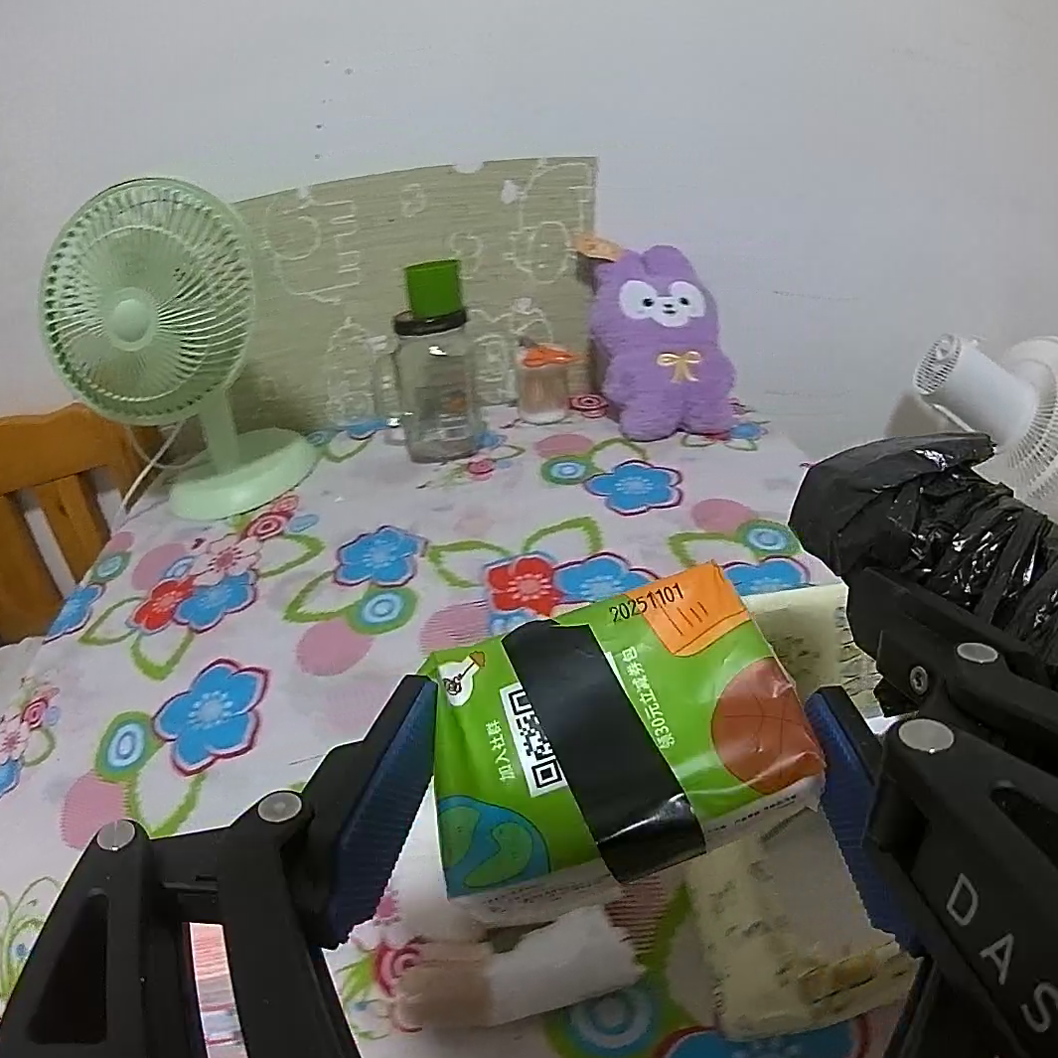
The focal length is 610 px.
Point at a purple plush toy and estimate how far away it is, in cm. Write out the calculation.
Location: (654, 318)
Edges: (599, 347), (717, 322)
Size in the image = sqrt((717 - 599)^2 + (347 - 322)^2) = 121 px
True size ≈ 12.8 cm
Distance = focal length * true size / size in the image = 610 * 12.8 / 121 = 64.5 cm
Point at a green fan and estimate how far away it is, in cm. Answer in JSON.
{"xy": [146, 291], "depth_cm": 33.9}
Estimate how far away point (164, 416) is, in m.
0.421
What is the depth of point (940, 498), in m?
0.120
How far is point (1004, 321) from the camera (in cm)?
81.1
